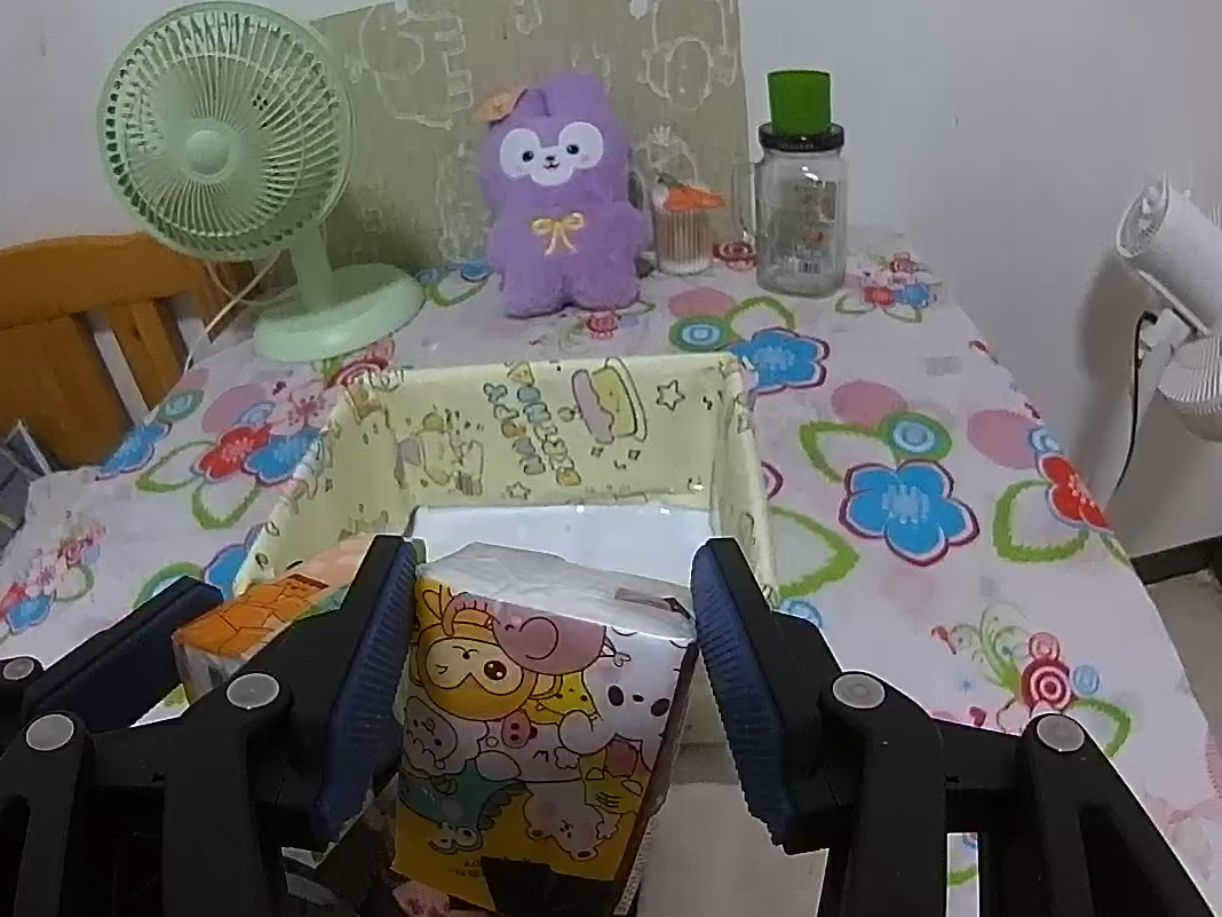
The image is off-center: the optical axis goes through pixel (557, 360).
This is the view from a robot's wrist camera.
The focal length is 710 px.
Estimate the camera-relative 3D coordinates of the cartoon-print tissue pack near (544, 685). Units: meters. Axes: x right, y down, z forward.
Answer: (-0.002, 0.050, 0.108)
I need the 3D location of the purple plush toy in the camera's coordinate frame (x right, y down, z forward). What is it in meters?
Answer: (0.012, -0.121, 0.577)
